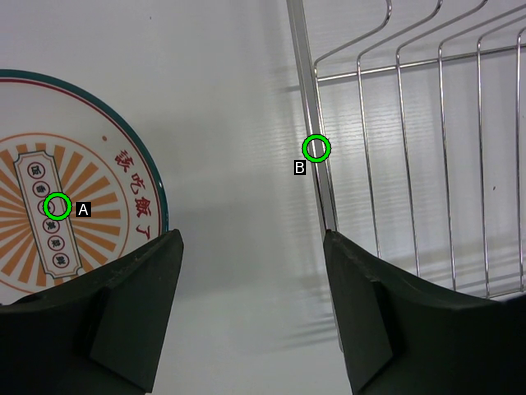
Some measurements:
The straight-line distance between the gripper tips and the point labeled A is 7 inches.
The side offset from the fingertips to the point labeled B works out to 2 inches right.
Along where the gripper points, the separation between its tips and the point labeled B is 4 inches.
